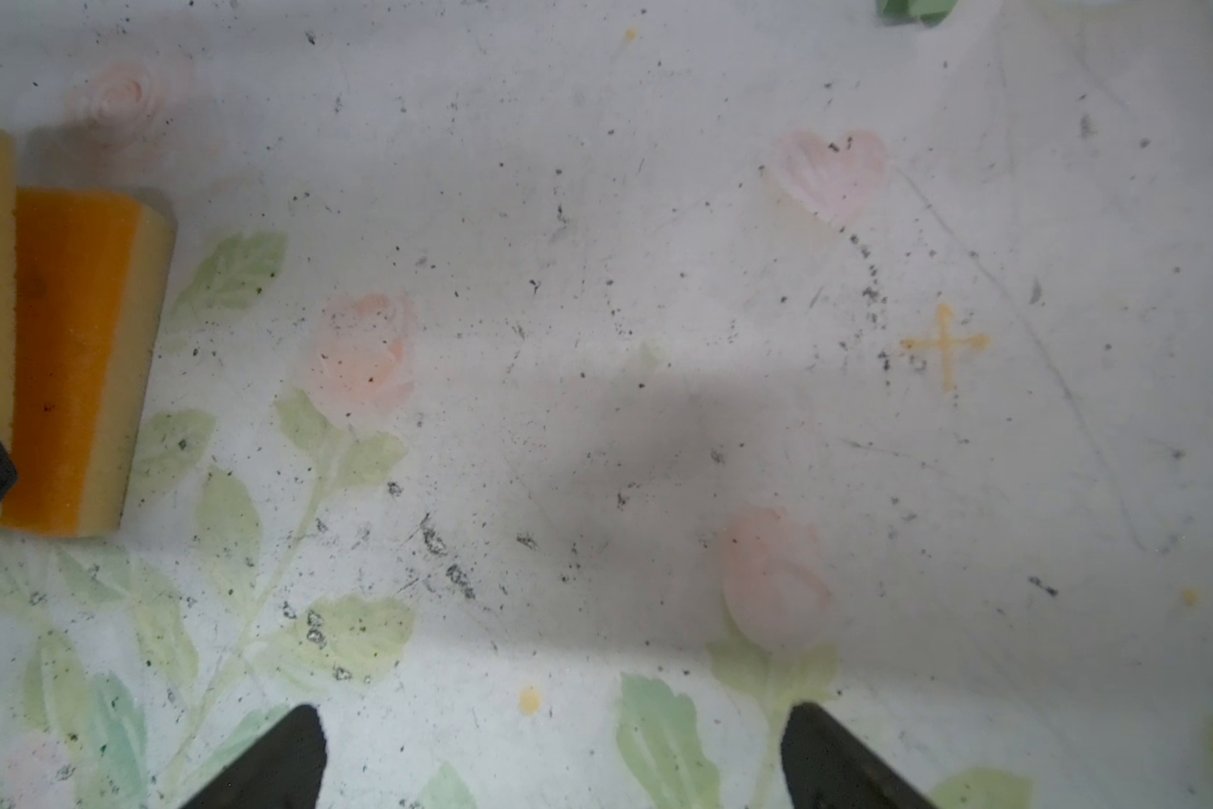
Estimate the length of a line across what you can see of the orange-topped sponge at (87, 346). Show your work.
Real span: about 11.5 cm
Opposite edges: (75, 536), (97, 191)
Apparent span = sqrt((97 - 75)^2 + (536 - 191)^2) = 346 px
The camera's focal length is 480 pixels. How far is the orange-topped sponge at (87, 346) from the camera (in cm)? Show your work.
Distance = focal length * real span / apparent span = 480 * 11.5 / 346 = 16.0 cm
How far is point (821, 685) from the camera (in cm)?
15.2
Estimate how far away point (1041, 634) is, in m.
0.15
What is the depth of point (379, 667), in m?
0.17
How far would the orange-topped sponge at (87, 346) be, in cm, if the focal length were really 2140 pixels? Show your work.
Distance = focal length * real span / apparent span = 2140 * 11.5 / 346 = 71.1 cm
